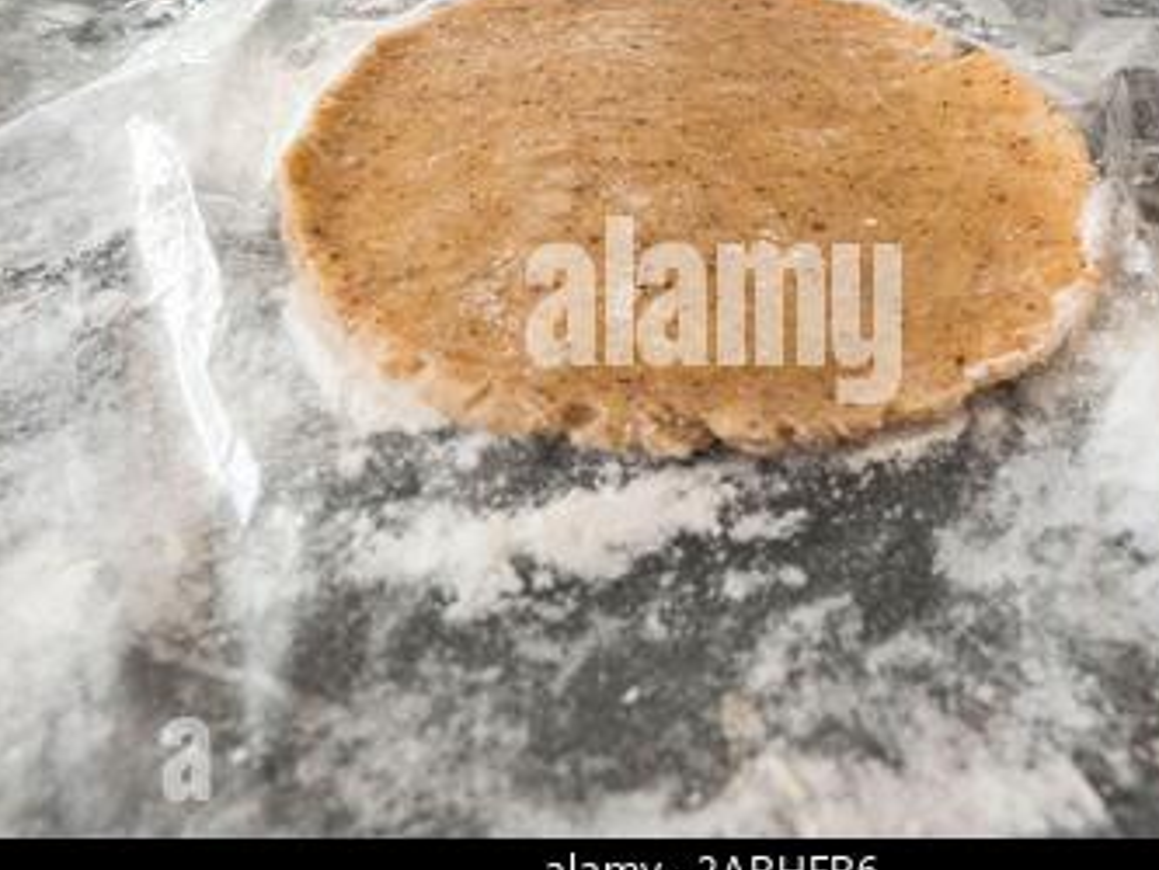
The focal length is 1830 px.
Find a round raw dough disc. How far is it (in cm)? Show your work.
Position in the image: (701, 179)
Endpoints: (283, 179), (1084, 207)
Apparent span = sqrt((1084 - 283)^2 + (207 - 179)^2) = 801 px
Physical span ≈ 27.5 cm
Depth = focal length * physical span / apparent span = 1830 * 27.5 / 801 = 62.8 cm
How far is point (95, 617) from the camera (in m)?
0.50
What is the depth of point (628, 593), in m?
0.51
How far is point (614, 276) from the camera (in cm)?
58.0
